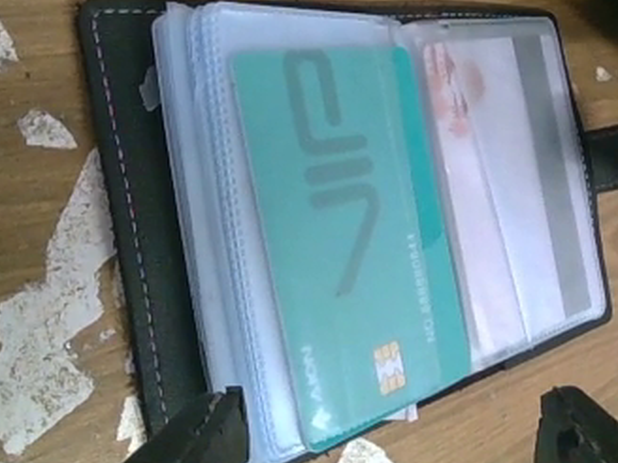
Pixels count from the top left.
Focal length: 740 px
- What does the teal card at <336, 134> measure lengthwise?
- 0.084 m
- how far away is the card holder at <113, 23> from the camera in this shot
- 0.149 m
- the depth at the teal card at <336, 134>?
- 0.168 m
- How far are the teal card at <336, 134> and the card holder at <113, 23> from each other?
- 0.052 m
